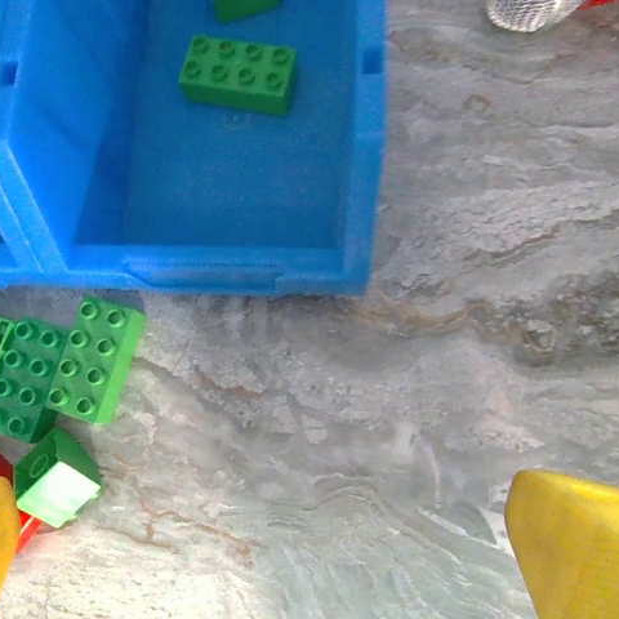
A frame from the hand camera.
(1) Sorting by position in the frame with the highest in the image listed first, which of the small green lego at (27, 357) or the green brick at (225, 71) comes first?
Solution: The green brick.
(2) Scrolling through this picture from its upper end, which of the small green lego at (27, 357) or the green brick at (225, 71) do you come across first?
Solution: The green brick.
